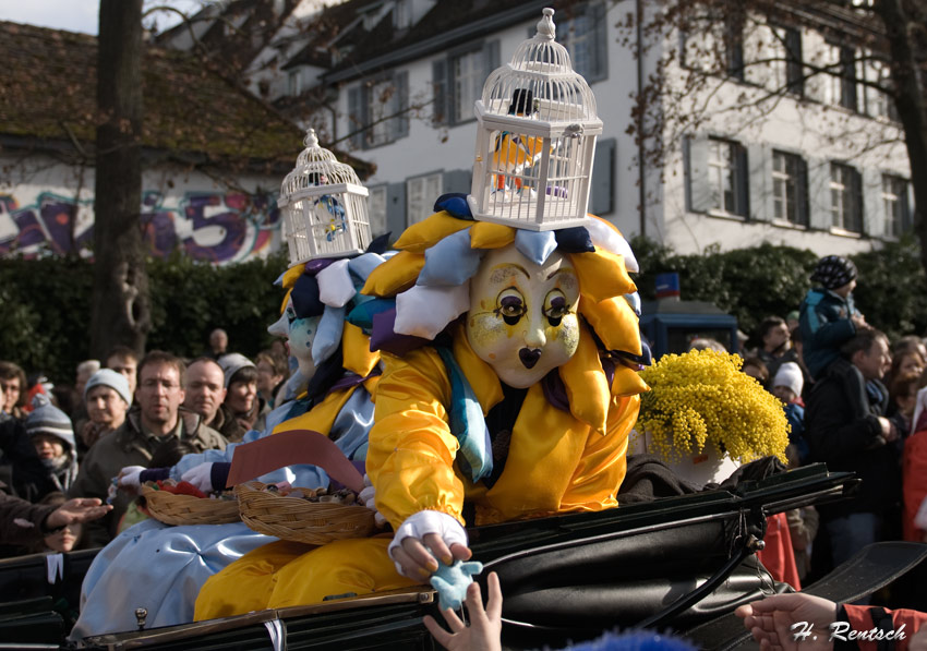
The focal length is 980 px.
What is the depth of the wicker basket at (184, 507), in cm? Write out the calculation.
Opposite edges: (143, 503), (240, 517)
Real span ~ 35.0 cm
Span in the image = sqrt((240 - 143)**2 + (517 - 503)**2) = 98 px
Depth = focal length * real span / span in the image = 980 * 35.0 / 98 = 350.0 cm
